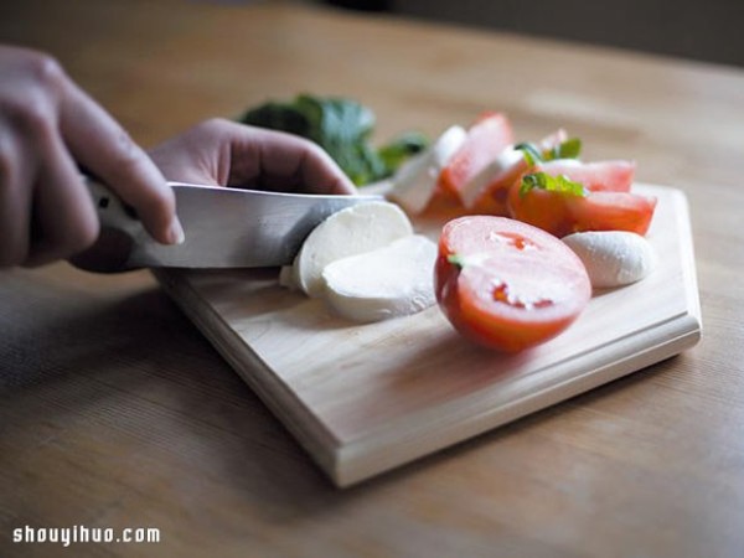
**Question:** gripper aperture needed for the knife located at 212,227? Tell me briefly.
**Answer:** Approximately 3.8 cm.

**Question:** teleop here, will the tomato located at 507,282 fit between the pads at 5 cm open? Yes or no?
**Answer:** No

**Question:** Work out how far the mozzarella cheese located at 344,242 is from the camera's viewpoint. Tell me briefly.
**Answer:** 70.3 cm.

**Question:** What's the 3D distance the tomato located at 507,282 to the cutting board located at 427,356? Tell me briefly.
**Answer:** Around 5.2 cm, point to point.

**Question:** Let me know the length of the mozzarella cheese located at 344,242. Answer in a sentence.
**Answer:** It's about 7.0 cm long.

